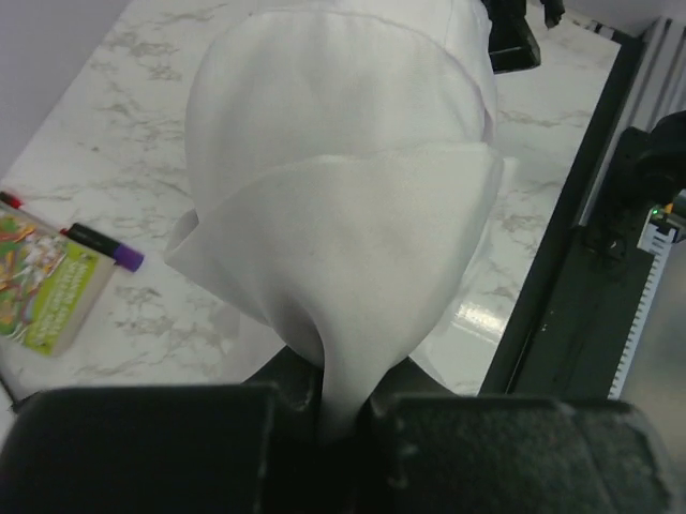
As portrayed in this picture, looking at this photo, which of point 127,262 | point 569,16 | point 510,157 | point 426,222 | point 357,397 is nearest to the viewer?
point 357,397

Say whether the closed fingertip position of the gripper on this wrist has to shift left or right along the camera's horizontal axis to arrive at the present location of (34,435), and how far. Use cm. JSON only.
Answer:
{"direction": "left", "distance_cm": 2.2}

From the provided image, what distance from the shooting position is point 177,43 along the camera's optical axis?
0.62 meters

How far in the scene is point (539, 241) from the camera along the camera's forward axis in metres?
0.58

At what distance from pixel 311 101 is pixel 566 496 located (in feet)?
0.32

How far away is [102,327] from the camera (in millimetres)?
534

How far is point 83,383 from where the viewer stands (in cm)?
52.0

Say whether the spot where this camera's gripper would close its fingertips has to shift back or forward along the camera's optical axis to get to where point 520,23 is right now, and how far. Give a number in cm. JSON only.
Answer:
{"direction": "forward", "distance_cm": 19.3}

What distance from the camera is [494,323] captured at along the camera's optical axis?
21.82 inches

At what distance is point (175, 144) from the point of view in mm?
587

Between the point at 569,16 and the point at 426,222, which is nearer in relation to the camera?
the point at 426,222

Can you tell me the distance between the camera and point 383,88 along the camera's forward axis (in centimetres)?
10.3

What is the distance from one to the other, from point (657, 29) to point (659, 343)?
1.597 ft

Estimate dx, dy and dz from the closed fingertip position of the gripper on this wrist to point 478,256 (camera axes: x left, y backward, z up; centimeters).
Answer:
(-17.8, -42.2, 2.1)

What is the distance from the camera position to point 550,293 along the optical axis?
56.5 cm

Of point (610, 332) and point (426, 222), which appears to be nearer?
point (426, 222)

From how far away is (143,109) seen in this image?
1.956 ft

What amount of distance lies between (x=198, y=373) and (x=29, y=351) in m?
0.22

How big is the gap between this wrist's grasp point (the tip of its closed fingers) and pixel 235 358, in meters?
0.42

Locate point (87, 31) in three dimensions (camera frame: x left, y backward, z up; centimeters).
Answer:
(37.1, -58.8, 32.2)

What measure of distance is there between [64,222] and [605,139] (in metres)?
0.77

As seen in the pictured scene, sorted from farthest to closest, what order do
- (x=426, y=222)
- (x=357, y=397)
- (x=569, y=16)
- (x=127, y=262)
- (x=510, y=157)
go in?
(x=569, y=16), (x=510, y=157), (x=127, y=262), (x=426, y=222), (x=357, y=397)

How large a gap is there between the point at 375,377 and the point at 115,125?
64.6 cm

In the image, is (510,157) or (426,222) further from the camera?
(510,157)

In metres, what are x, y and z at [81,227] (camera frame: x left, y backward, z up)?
(0.352, -0.547, 0.041)

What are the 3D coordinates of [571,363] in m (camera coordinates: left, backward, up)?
(-0.290, -0.543, -0.137)

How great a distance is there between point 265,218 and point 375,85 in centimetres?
4.4
